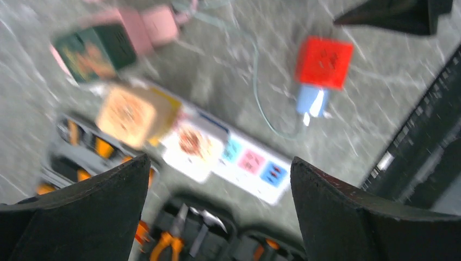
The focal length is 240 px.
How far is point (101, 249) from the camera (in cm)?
9.2
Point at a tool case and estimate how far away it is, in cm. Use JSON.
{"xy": [234, 246], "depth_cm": 42.7}
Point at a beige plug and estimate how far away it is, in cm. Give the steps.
Location: (135, 111)
Edges: (105, 101), (162, 128)
Apparent span = √((162 - 105)² + (128 - 101)²) = 63 px
Real span ≈ 6.9 cm
Depth = focal length · real span / apparent span = 240 · 6.9 / 63 = 26.3 cm
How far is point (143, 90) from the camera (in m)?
0.28
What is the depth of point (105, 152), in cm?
41.2
